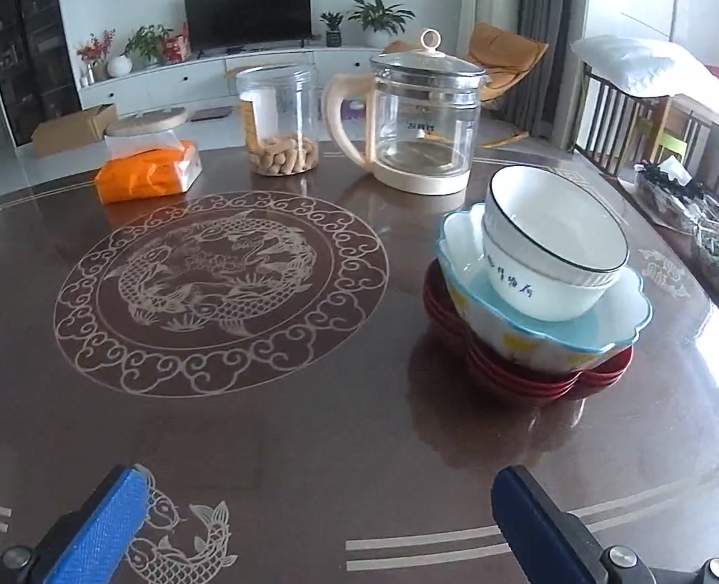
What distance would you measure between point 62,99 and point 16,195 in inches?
106.12

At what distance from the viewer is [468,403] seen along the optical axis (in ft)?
0.960

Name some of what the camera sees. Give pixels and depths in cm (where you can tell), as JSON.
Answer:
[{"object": "white bowl", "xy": [551, 245]}, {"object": "orange tissue pack", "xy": [149, 173], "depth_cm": 51.2}, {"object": "scalloped blue-and-white bowl", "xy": [597, 319], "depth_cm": 26.8}, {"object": "brown table", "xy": [312, 426], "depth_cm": 27.3}, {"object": "glass kettle", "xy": [419, 113]}]

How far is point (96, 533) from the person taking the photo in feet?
0.223

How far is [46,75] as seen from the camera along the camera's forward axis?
2.158 meters

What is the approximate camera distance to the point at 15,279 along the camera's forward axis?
1.294ft

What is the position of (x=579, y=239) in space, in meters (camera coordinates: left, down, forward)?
(-0.174, -0.047, 0.291)

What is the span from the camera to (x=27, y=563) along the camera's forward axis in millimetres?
49

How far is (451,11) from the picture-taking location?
2367mm

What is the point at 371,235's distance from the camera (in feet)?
1.501

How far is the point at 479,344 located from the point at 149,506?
0.805ft

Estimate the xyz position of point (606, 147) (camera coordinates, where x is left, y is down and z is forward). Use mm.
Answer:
(-1402, -863, 1925)

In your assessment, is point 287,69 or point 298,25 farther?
point 298,25

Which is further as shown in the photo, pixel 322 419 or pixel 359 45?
pixel 359 45

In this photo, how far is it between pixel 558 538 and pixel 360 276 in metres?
0.339

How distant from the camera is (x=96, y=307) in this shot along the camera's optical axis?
35.6cm

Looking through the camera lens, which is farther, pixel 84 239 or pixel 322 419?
pixel 84 239

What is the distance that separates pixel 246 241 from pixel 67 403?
0.254m
